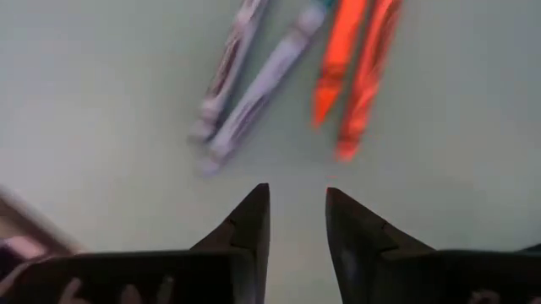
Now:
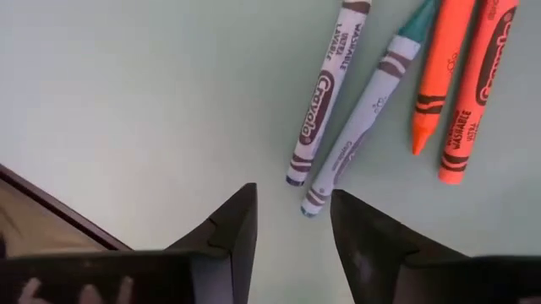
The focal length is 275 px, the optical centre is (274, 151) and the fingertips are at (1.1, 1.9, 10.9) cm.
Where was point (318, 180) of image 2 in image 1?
[220, 138]
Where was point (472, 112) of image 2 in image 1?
[367, 87]
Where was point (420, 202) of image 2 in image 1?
[321, 175]
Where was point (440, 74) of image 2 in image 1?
[343, 42]
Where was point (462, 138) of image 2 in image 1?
[359, 111]
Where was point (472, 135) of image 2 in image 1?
[367, 110]
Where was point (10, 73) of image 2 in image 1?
out of view
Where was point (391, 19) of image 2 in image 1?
out of view
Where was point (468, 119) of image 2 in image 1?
[364, 93]
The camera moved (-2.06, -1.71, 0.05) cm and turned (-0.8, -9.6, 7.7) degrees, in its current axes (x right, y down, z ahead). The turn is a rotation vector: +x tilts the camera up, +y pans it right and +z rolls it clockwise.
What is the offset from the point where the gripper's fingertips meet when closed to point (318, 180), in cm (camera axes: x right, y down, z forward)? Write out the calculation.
In image 1: (220, 138)
Lens distortion: small
Without the rotation = (220, 138) rotated by (0.8, 9.6, -7.7) degrees = (265, 139)
Disparity in x = 265 - 318 = -53 px
Pixels from centre = 265 - 274 = -9 px
Depth = (focal length * move right - pixels from centre * move ahead) / disparity = (275 * (-2.06) - (-9) * 0.05) / (-53) = (-566.5 - (-0.45)) / (-53) = -566.05 / (-53) = 10.7 cm
Right of the camera = (x - centre x) * depth / focal length = (318 - 274) * 10.7 / 275 = 1.7 cm
Down from the camera = (y - centre y) * depth / focal length = (180 - 151) * 10.7 / 275 = 1.1 cm
From the fingertips = (right, down, depth) - fingertips = (1.7, 1.1, 10.7) - (1.1, 1.9, 10.9) = (0.6, -0.8, -0.2) cm
Between the fingers? yes
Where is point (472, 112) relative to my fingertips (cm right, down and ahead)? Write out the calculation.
In image 1: (367, 87)
Lens distortion: small
Without the rotation = (367, 87) rotated by (0.8, 9.6, -7.7) degrees = (412, 62)
Disparity in x = 412 - 472 = -60 px
Pixels from centre = 412 - 274 = 138 px
Depth = (focal length * move right - pixels from centre * move ahead) / disparity = (275 * (-2.06) - 138 * 0.05) / (-60) = (-566.5 - 6.9) / (-60) = -573.4 / (-60) = 9.6 cm
Right of the camera = (x - centre x) * depth / focal length = (472 - 274) * 9.6 / 275 = 6.9 cm
Down from the camera = (y - centre y) * depth / focal length = (112 - 151) * 9.6 / 275 = -1.4 cm
From the fingertips = (right, down, depth) - fingertips = (6.9, -1.4, 9.6) - (1.1, 1.9, 10.9) = (5.8, -3.3, -1.3) cm
Between the fingers? no
